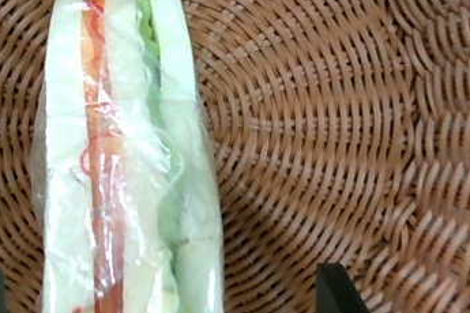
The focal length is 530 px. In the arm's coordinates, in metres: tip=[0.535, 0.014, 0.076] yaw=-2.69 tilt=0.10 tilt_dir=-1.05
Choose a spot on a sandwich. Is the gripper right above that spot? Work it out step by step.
Sandwich: at (131, 222)
Spot straight below the gripper: (157, 249)
Offset right in the image ~ -0.005 m
Offset up in the image ~ 0.017 m
Image right, in the arm's axes = (cos(yaw), sin(yaw)) = (cos(-2.69), sin(-2.69)) = (-0.900, -0.436)
Image up, in the arm's axes = (-sin(yaw), cos(yaw)) = (0.436, -0.900)
Move = offset right * image right + offset up * image up = -0.005 * (-0.900, -0.436) + 0.017 * (0.436, -0.900) = (0.012, -0.013) m
Target = tip + move = (0.535, 0.014) + (0.012, -0.013) = (0.547, 0.001) m
Length of the move = sqrt(0.012**2 + (-0.013)**2) = 0.018 m
Lined up (within 0.02 m)? 0.018 < 0.02, so yes
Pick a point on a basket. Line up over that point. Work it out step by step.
Basket: at (409, 19)
Spot straight below the gripper: (157, 249)
Offset right in the image ~ 0.101 m
Offset up in the image ~ 0.073 m
Image right, in the arm's axes = (cos(yaw), sin(yaw)) = (cos(-2.69), sin(-2.69)) = (-0.900, -0.436)
Image up, in the arm's axes = (-sin(yaw), cos(yaw)) = (0.436, -0.900)
Move = offset right * image right + offset up * image up = 0.101 * (-0.900, -0.436) + 0.073 * (0.436, -0.900) = (-0.059, -0.110) m
Target = tip + move = (0.535, 0.014) + (-0.059, -0.110) = (0.476, -0.096) m
Length of the move = sqrt((-0.059)**2 + (-0.110)**2) = 0.125 m
Lined up already (within 0.02 m)? 0.125 >= 0.02, so no
